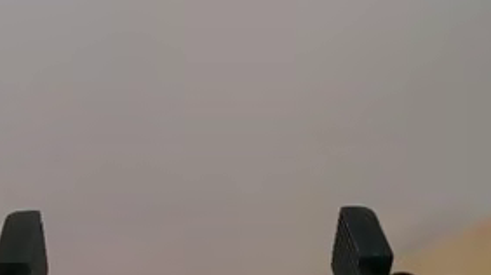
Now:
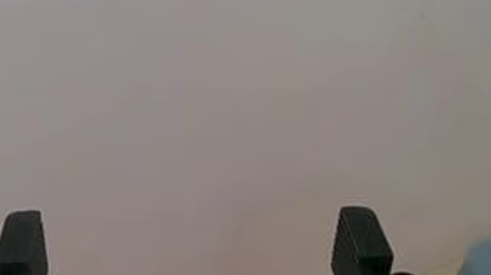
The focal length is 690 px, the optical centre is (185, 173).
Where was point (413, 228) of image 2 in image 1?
hidden
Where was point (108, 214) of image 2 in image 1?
[41, 219]
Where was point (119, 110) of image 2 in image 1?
[51, 109]
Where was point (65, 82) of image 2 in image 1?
out of view
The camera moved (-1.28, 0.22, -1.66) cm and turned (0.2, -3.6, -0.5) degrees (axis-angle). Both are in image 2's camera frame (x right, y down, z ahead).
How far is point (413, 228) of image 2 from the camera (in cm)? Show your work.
In image 1: hidden, so can't triangulate
Depth by eye ≈ 63.4 cm
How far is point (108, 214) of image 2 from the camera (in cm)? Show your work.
In image 1: (41, 219)
Lens distortion: small
Corrected for the turn = (41, 219) rotated by (-0.2, 3.6, 0.5) degrees = (85, 220)
Disparity in x = 85 - 108 = -23 px
Pixels from centre = 85 - 185 = -100 px
Depth = (focal length * move right - pixels from centre * move ahead) / disparity = (690 * (-1.28) - (-100) * (-1.66)) / (-23) = (-883.2 - 166) / (-23) = -1049.2 / (-23) = 45.6 cm
